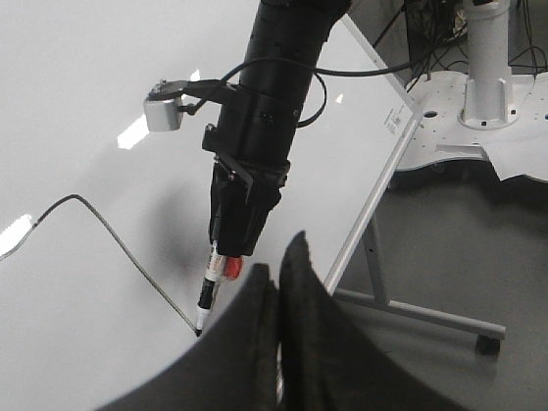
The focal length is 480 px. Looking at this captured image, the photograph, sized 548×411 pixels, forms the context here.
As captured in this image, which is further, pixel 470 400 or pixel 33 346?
pixel 470 400

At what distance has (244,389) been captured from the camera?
0.068m

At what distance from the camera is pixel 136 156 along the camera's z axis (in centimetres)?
45.8

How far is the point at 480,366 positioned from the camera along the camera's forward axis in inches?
50.37

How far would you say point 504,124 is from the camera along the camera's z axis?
2033 mm

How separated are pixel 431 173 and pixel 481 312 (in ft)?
2.469

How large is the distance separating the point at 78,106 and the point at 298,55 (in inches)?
8.64

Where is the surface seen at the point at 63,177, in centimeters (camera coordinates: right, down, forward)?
(-18.0, -2.5, 41.6)

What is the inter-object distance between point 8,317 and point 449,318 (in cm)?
120.3

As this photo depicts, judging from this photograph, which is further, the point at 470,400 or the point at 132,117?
the point at 470,400

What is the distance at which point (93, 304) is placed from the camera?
0.398m

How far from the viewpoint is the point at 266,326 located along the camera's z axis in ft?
0.320

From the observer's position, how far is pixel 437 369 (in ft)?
4.281

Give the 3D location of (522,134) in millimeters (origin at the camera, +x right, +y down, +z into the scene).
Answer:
(1008, -287, 1940)

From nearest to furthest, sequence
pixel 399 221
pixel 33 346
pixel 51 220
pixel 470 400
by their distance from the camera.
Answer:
pixel 33 346 < pixel 51 220 < pixel 470 400 < pixel 399 221

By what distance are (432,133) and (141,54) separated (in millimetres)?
1880

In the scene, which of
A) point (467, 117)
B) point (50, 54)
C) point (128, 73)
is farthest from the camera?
point (467, 117)

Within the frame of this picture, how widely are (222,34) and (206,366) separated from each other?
0.541 meters

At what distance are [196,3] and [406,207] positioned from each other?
4.868ft

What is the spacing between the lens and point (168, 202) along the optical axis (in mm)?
461

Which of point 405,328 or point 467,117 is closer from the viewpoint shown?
point 405,328

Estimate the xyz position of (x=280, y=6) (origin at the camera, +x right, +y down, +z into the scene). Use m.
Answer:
(0.005, -0.141, 0.336)

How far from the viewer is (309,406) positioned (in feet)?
0.237
